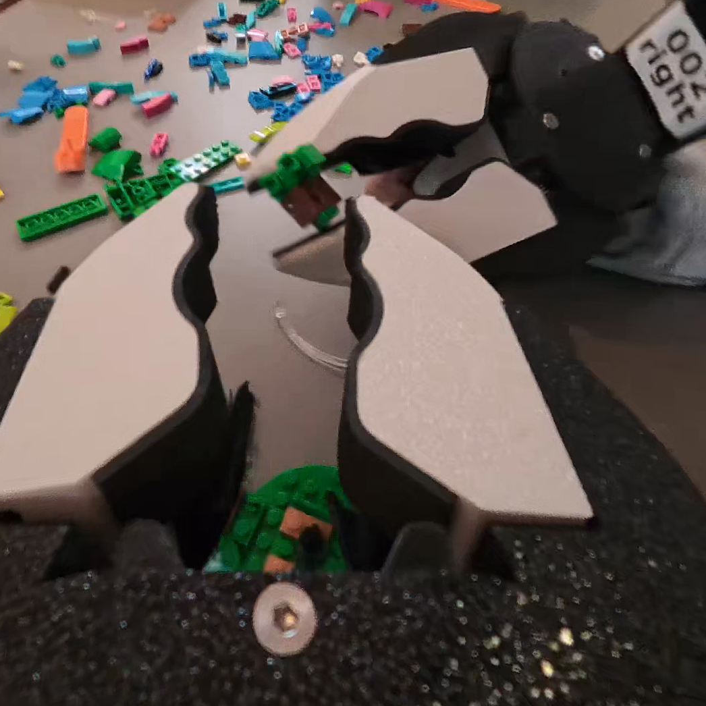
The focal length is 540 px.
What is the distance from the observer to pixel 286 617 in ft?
0.190

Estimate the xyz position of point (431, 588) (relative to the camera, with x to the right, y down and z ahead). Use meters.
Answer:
(0.006, 0.021, 0.059)

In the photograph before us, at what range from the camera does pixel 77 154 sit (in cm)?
29.5

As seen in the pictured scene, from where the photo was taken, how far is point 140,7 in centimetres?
43.0

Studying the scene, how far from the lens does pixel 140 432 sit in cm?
7.0

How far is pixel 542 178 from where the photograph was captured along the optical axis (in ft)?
0.612

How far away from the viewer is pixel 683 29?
17.2cm

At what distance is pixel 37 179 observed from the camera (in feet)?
0.964

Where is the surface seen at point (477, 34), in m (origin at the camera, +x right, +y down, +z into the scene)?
(0.042, -0.111, 0.176)

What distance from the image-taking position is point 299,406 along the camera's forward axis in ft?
0.775

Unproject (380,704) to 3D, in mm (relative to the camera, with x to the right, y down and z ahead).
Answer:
(1, 27, 52)

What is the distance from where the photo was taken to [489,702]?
0.054 m
